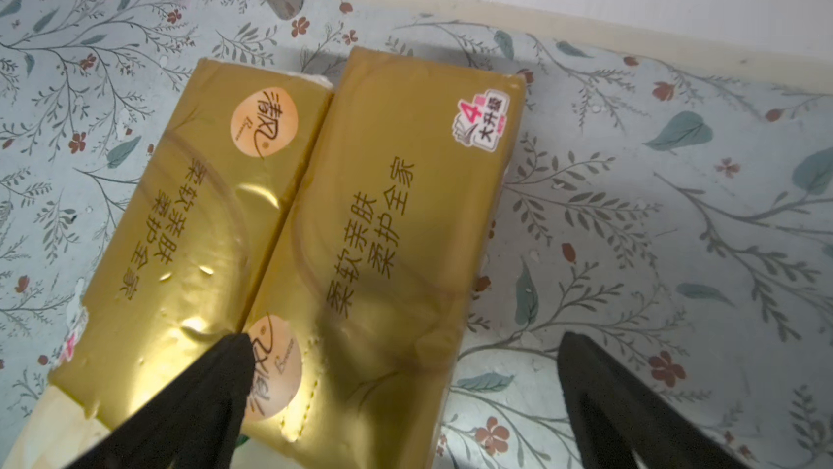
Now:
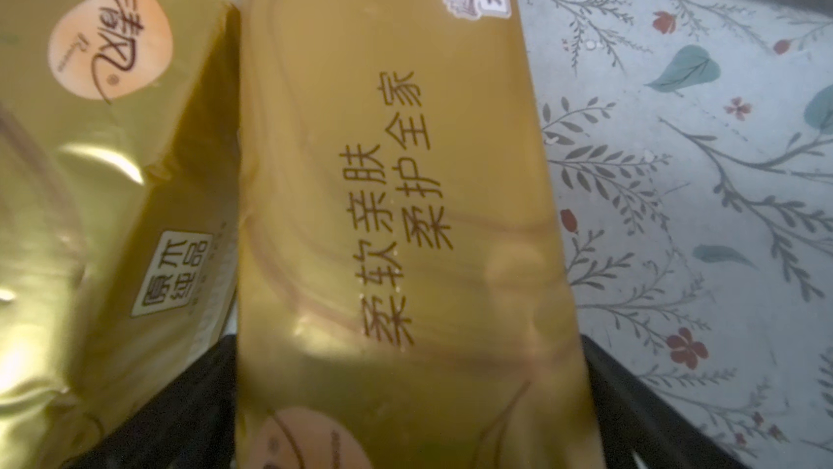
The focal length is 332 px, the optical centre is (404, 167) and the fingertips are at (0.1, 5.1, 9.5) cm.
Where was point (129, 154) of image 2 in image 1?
[272, 190]
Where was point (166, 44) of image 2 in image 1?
[294, 122]
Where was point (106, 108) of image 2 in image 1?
[261, 162]
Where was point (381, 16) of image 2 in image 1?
[411, 121]
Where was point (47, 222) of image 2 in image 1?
[229, 229]
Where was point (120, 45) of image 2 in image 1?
[269, 123]
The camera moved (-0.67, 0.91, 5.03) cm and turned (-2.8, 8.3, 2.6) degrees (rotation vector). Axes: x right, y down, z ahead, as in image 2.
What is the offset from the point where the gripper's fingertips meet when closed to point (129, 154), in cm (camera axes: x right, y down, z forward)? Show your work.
Match in image 1: (272, 190)
Lens distortion: small
Without the rotation = (272, 190) rotated by (2.8, -8.3, -2.6) degrees = (214, 182)
Shift in x = 214 - 129 = 85 px
Pixels from centre = 214 - 404 = -190 px
Depth = (focal length * move right - pixels from centre * move ahead) / shift = (332 * (-0.67) - (-190) * 5.03) / 85 = (-222.44 - (-955.7)) / 85 = 733.26 / 85 = 8.6 cm
Right of the camera = (x - centre x) * depth / focal length = (129 - 404) * 8.6 / 332 = -7.1 cm
Down from the camera = (y - centre y) * depth / focal length = (154 - 167) * 8.6 / 332 = -0.3 cm
From the fingertips = (right, down, depth) - fingertips = (-7.1, -0.3, 8.6) - (0.1, 5.1, 9.5) = (-7.2, -5.4, -0.9) cm
Between the fingers? no
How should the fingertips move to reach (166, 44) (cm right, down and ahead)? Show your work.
Match in image 1: (294, 122)
Lens distortion: small
Without the rotation = (294, 122) rotated by (2.8, -8.3, -2.6) degrees = (234, 109)
Shift in x = 234 - 166 = 68 px
Pixels from centre = 234 - 404 = -170 px
Depth = (focal length * move right - pixels from centre * move ahead) / shift = (332 * (-0.67) - (-170) * 5.03) / 68 = (-222.44 - (-855.1)) / 68 = 632.66 / 68 = 9.3 cm
Right of the camera: about -6.7 cm
Down from the camera: about -3.2 cm
From the fingertips = (right, down, depth) - fingertips = (-6.7, -3.2, 9.3) - (0.1, 5.1, 9.5) = (-6.8, -8.3, -0.2) cm
Between the fingers? no
